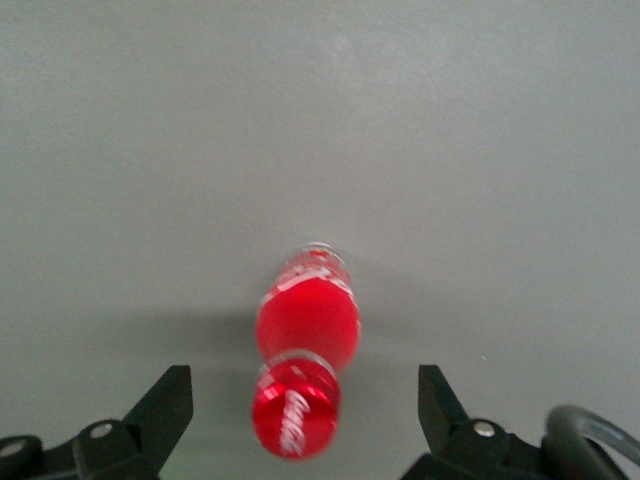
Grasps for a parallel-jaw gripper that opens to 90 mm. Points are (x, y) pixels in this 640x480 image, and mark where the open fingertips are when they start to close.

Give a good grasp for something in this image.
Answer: [[231, 361], [367, 373]]

